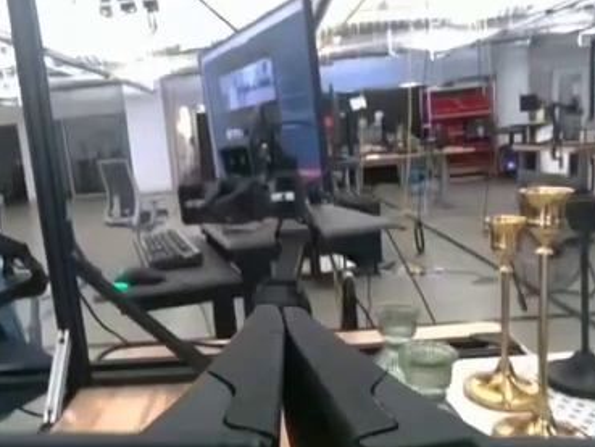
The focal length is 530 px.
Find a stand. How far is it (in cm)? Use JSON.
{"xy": [582, 378], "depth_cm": 45.8}
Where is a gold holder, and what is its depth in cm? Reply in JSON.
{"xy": [497, 389], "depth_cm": 45.9}
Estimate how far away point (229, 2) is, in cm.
433.3
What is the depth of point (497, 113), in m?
4.879
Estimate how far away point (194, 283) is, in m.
1.276
